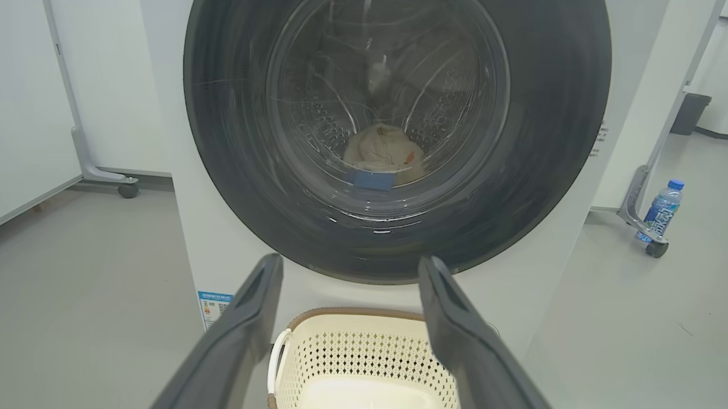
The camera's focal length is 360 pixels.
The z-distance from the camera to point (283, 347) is 0.488 metres.
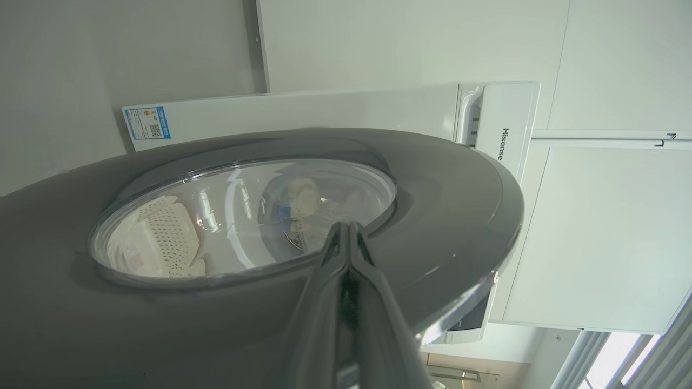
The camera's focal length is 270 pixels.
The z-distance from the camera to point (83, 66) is 0.493 metres.
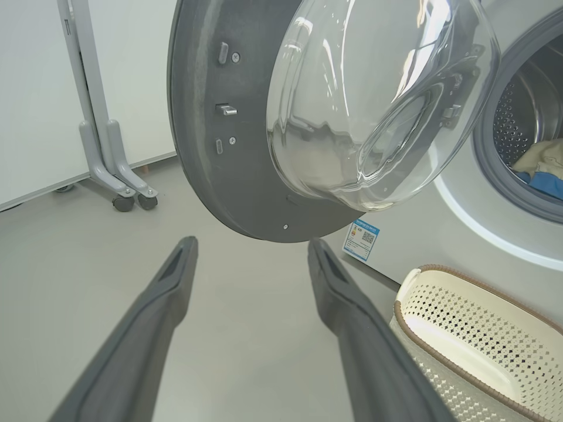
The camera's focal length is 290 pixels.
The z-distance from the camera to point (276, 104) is 0.271 metres.
